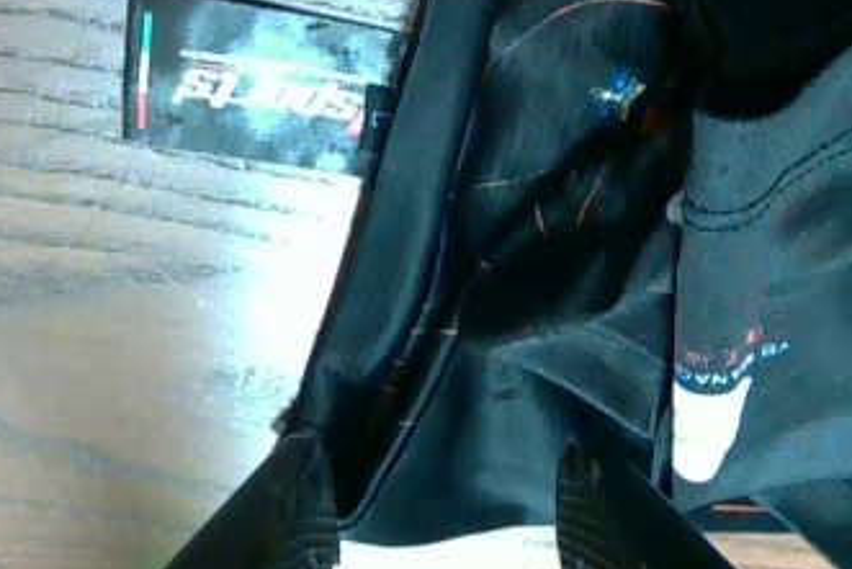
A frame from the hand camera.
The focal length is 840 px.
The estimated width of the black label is 4.3 cm.
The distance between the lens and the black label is 14.8 cm.
